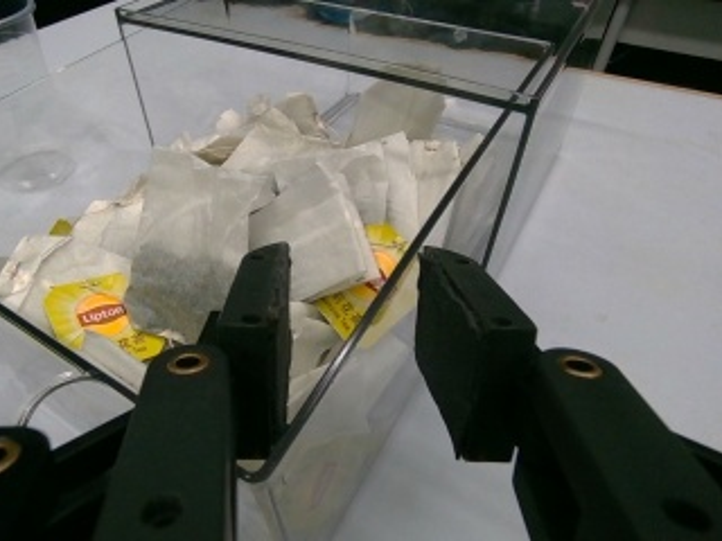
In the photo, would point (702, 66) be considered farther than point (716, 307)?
Yes

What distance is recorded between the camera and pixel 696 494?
5.1cm

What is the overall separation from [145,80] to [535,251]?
0.199 meters

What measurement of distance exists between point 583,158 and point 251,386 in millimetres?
305

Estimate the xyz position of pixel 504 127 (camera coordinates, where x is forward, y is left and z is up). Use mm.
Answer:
(128, -36, 36)

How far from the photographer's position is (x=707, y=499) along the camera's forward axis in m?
0.050

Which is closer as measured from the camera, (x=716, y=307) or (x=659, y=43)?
(x=716, y=307)

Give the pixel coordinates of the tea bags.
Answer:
[289, 204]

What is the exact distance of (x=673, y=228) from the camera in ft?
0.901

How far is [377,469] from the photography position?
17.1 centimetres

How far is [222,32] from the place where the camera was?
0.162 metres

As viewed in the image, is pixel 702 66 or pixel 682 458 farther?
pixel 702 66

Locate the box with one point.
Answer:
(346, 43)

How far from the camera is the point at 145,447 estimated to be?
5.2 cm

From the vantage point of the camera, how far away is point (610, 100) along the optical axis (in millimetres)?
377

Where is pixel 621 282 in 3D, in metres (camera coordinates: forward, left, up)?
(0.244, -0.122, -0.006)

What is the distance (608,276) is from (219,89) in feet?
0.652

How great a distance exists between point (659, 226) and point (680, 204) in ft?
0.092

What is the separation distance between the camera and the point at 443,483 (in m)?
0.170
